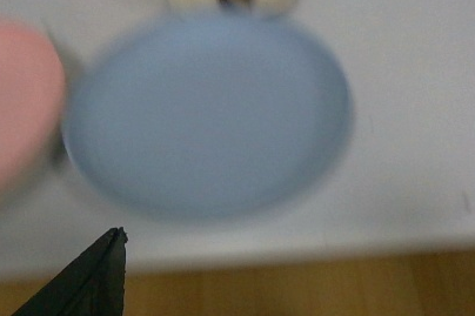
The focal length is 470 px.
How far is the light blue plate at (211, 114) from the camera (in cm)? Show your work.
Real size: about 23.8 cm
Opposite edges: (62, 128), (348, 102)
Size in the image = sqrt((348 - 62)^2 + (128 - 102)^2) = 287 px
Depth = focal length * real size / size in the image = 470 * 23.8 / 287 = 39.0 cm
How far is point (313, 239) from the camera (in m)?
0.341
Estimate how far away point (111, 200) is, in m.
0.357
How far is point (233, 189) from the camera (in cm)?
36.8
